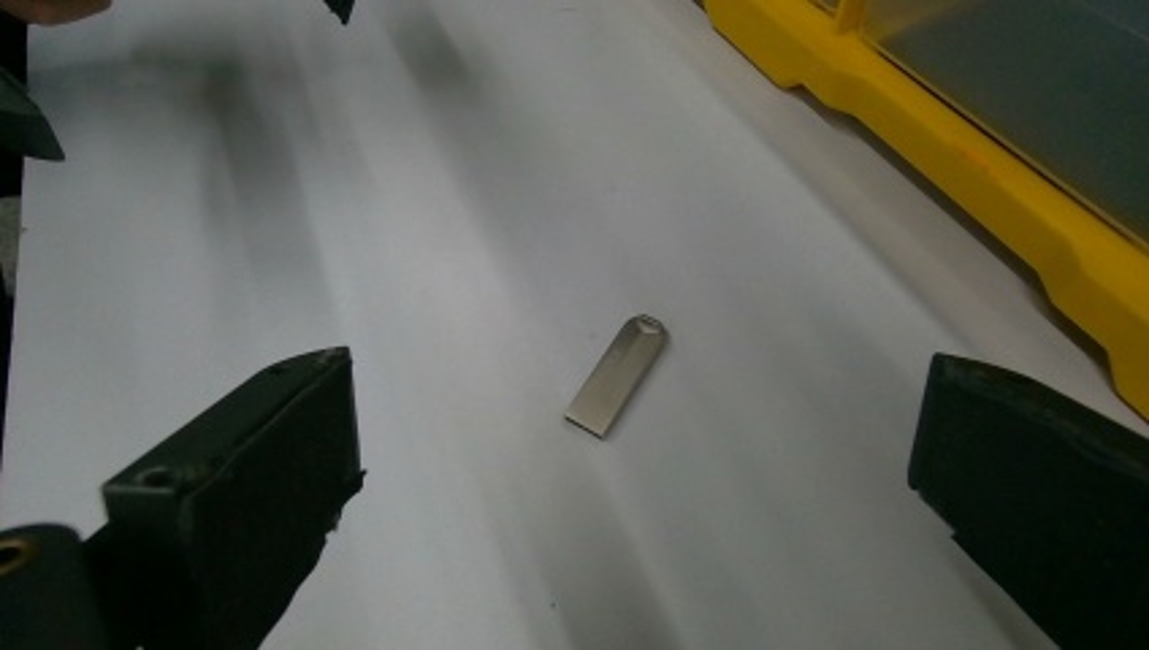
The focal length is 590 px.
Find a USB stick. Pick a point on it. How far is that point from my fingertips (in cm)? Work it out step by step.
Where the fingertips would meet: pixel (619, 370), depth ≈ 11.2 cm
USB stick: pixel (616, 375), depth ≈ 16.6 cm
Ahead = object depth − fingertip depth = 16.6 − 11.2 = 5.4 cm
Right of the fingertips ≈ 0.3 cm
Down from the fingertips ≈ 0.5 cm
Total distance = √(ahead² + right² + down²) = √(5.4² + 0.3² + 0.5²) = 5.4 cm
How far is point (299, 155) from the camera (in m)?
0.23
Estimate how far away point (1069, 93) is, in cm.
14.6
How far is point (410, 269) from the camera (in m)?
0.20
